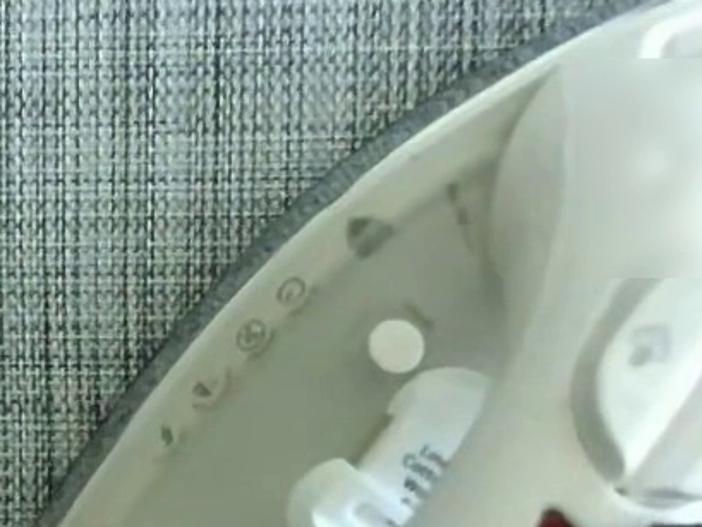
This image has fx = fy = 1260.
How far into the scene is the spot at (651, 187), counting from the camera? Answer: 197 millimetres.
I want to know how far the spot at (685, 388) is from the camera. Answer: 174 millimetres.
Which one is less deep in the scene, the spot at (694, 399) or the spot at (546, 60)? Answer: The spot at (694, 399).
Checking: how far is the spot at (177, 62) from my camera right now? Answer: 272 millimetres.
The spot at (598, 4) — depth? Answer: 282 millimetres.
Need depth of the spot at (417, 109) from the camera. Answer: 272 millimetres.
